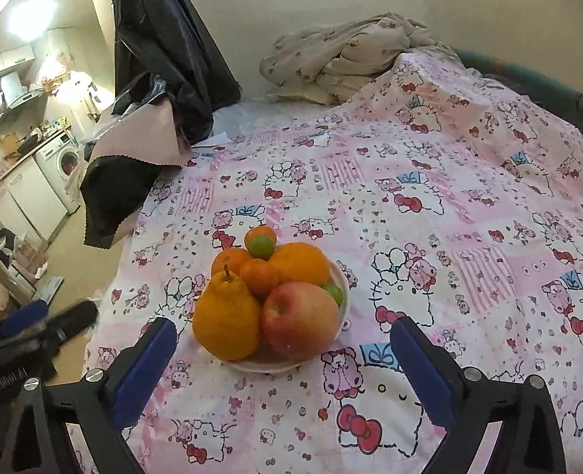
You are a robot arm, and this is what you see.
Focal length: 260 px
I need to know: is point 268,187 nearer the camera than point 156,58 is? Yep.
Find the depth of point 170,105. 68.3 cm.
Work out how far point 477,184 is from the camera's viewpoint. 42.6 cm.
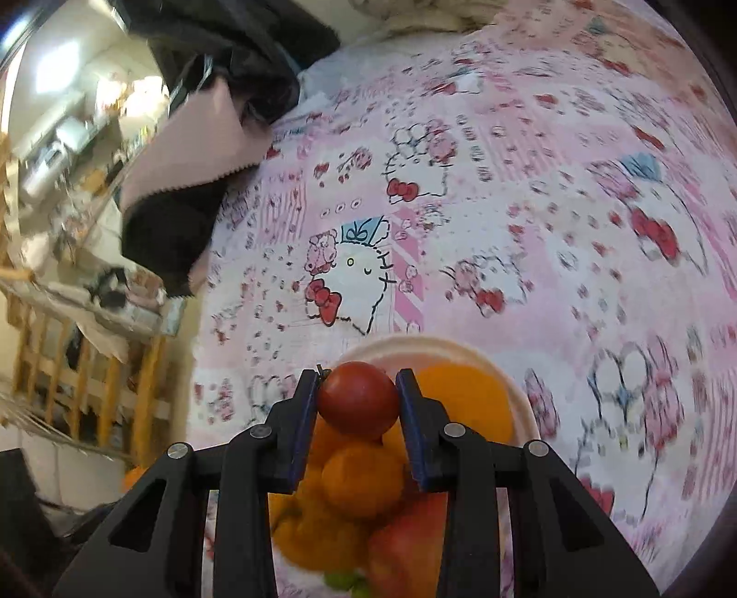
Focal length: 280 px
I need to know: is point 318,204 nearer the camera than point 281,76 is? Yep.
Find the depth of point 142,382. 119.3 cm.
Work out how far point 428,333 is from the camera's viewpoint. 22.5 cm.
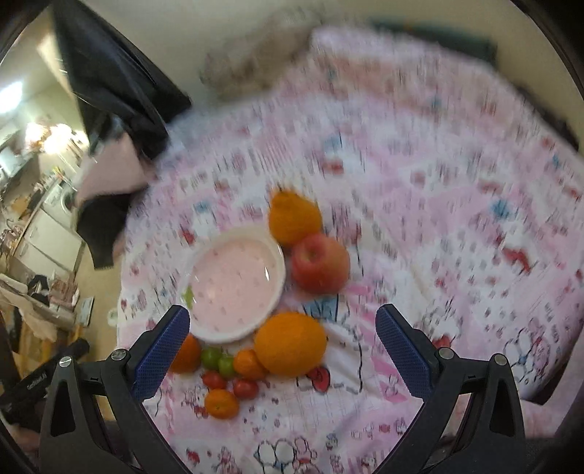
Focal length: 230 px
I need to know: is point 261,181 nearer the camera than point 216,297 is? Nope.
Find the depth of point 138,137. 63.2 cm.
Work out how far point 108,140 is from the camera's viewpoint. 67.0 cm.
